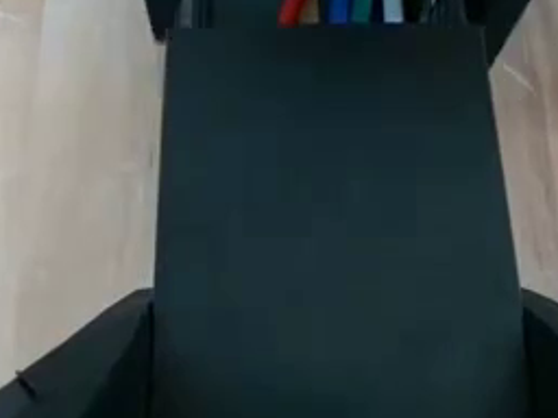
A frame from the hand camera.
How far back from the lens is the spot at pixel <94, 109>, in cm? 15.8 cm
How far back from the lens is the spot at pixel <175, 214>, in cm? 9.9 cm
How far back from the lens is the spot at pixel <55, 395>, in cm? 7.1 cm
How far back from the lens is the spot at pixel <301, 157>, in cm? 10.2 cm
How far back from the lens is the spot at pixel <513, 90>, in cm? 16.3 cm
